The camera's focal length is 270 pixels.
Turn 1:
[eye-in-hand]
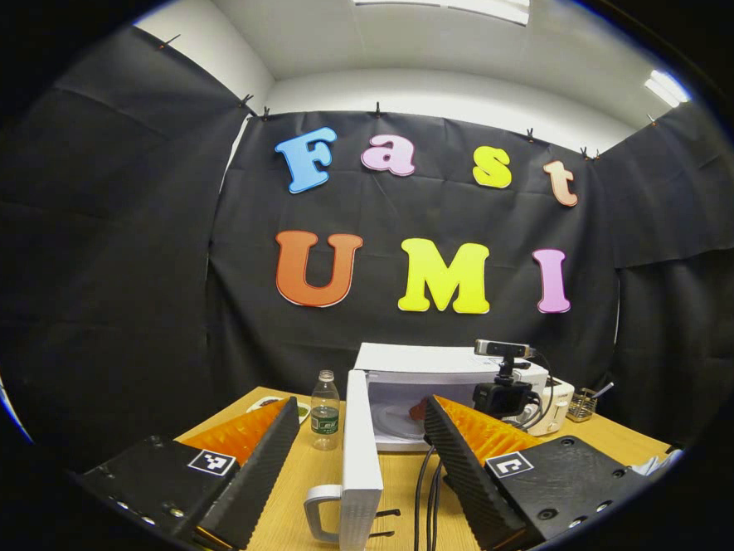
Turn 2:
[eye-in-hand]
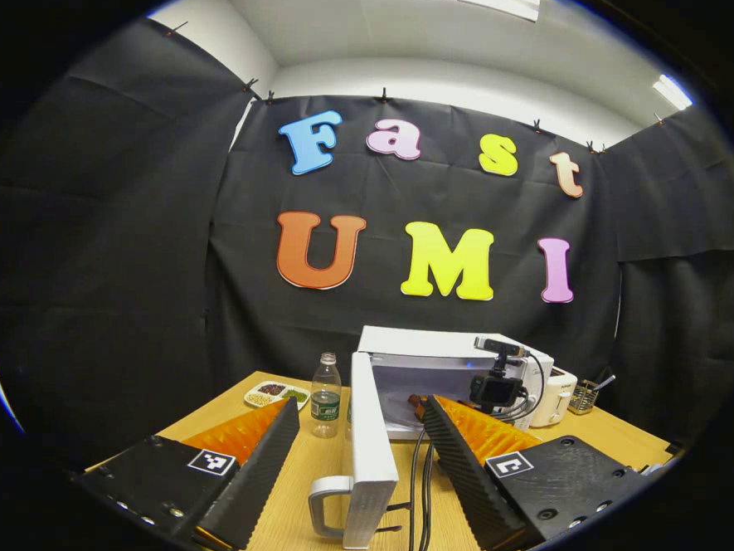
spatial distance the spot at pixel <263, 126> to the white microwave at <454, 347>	45.0 inches
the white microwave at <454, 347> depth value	19.7 inches
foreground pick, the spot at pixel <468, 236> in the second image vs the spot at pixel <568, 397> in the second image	the spot at pixel <568, 397> in the second image
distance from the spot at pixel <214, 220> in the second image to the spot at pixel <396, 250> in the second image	25.8 inches
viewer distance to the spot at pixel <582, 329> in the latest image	31.6 inches
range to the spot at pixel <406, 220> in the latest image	35.6 inches
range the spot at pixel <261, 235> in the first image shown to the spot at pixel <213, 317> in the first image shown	14.6 inches
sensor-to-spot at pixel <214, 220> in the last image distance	32.0 inches
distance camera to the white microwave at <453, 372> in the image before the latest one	17.1 inches
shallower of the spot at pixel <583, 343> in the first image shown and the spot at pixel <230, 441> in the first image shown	the spot at pixel <230, 441> in the first image shown
